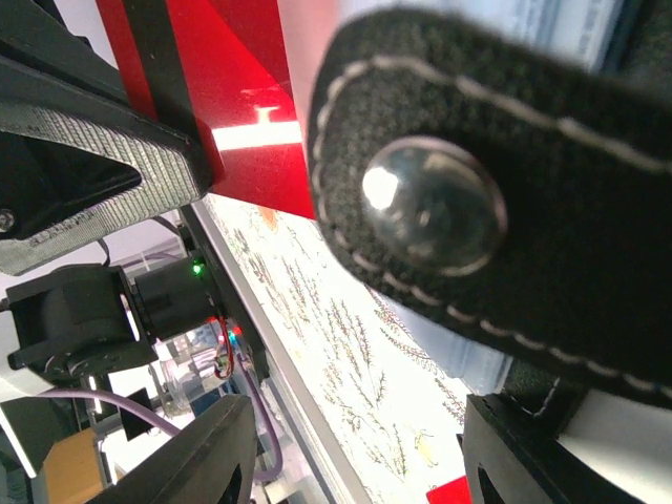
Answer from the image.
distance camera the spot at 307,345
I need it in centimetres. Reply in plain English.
Seen from the camera, the spot at 307,345 lies at a depth of 22.4 centimetres.
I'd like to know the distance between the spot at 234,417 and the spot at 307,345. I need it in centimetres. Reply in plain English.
Going straight from the spot at 234,417 to the spot at 307,345 covers 14.3 centimetres.
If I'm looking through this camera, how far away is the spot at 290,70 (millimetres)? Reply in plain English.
The depth of the spot at 290,70 is 85 millimetres.
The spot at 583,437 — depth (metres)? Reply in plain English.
The camera sees the spot at 583,437 at a depth of 0.070 metres.
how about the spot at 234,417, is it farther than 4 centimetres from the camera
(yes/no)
yes
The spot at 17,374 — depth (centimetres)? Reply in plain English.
In camera coordinates, the spot at 17,374 has a depth of 32.3 centimetres.
